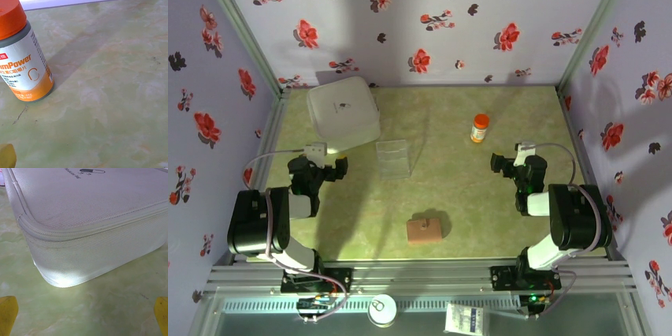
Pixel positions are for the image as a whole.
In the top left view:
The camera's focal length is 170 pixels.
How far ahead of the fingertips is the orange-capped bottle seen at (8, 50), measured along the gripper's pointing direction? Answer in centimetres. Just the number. 8.1
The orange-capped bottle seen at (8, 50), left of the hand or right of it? left
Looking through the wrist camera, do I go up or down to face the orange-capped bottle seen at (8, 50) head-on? up
